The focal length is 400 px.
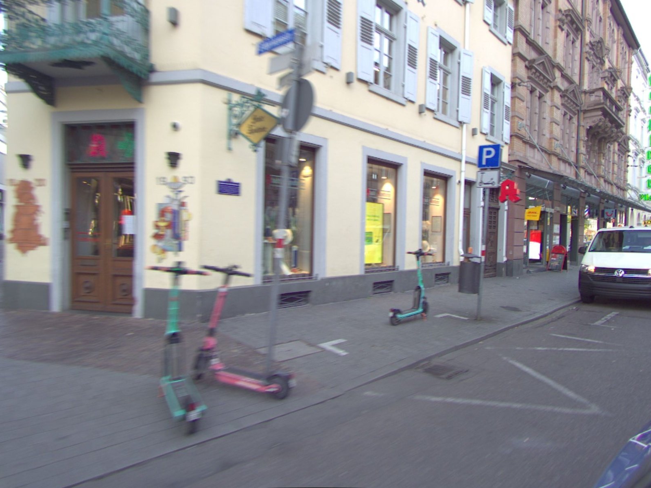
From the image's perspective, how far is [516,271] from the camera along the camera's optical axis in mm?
14767

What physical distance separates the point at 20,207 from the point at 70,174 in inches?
39.8

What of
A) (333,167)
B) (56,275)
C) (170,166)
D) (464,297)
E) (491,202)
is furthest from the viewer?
(491,202)

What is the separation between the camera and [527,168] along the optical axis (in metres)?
14.8

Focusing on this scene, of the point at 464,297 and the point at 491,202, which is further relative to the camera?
the point at 491,202

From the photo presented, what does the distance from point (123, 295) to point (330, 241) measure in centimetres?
391

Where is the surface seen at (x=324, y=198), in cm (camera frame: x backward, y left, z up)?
(-810, 3, 88)

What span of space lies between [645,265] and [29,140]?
12.7m

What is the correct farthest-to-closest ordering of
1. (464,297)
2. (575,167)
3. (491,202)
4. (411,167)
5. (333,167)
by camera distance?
(575,167), (491,202), (411,167), (464,297), (333,167)

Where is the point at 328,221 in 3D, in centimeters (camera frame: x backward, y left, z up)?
(-822, -6, 44)

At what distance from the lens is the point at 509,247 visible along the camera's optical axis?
1519 centimetres

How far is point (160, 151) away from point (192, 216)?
1129 millimetres

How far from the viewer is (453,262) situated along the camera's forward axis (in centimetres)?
1201

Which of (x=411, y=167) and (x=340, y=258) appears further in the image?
(x=411, y=167)

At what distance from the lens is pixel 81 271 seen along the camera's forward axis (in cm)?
686

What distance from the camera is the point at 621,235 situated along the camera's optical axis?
11035 mm

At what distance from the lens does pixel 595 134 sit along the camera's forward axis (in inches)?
912

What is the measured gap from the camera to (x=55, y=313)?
21.3ft

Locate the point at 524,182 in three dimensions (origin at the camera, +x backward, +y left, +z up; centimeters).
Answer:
(-1497, -730, 218)

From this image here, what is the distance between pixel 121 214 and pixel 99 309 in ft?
6.06

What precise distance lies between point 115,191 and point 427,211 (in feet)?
28.7

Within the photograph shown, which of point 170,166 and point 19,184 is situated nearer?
point 170,166

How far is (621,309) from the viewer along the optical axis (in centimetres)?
906
